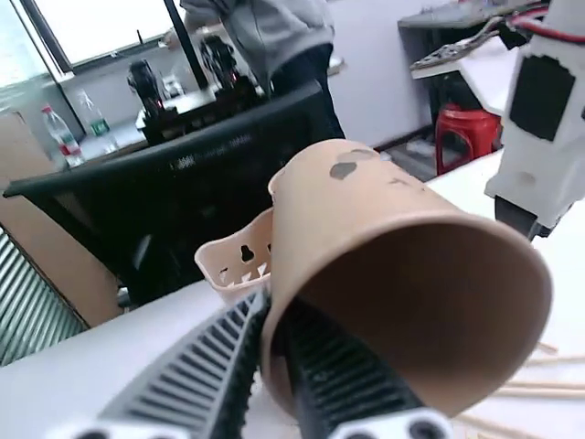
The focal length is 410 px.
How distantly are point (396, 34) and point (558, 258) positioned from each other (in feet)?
6.287

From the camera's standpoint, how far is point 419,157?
209.3 centimetres

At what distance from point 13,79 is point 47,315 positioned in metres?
1.119

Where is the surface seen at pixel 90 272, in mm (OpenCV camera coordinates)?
(-614, 154, 1251)

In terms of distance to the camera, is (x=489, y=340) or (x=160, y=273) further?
(x=160, y=273)

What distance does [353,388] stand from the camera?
3.57 inches

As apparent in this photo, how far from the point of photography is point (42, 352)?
1.907ft

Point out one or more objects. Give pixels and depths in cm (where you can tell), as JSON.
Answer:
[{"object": "beige perforated basket", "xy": [232, 265], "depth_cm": 33.4}, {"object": "cup", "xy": [401, 274]}]

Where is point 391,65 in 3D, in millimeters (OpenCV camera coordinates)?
(498, -789, 2105)

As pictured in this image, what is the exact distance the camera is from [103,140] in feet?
5.764

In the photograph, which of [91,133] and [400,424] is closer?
[400,424]

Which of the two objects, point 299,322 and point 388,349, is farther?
point 388,349

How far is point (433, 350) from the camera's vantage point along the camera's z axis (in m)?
0.149

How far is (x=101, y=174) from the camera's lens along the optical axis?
0.619 m

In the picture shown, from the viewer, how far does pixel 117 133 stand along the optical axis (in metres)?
1.772

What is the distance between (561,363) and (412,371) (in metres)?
0.238

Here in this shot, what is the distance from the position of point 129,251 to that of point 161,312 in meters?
0.212

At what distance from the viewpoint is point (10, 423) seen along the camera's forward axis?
18.82 inches
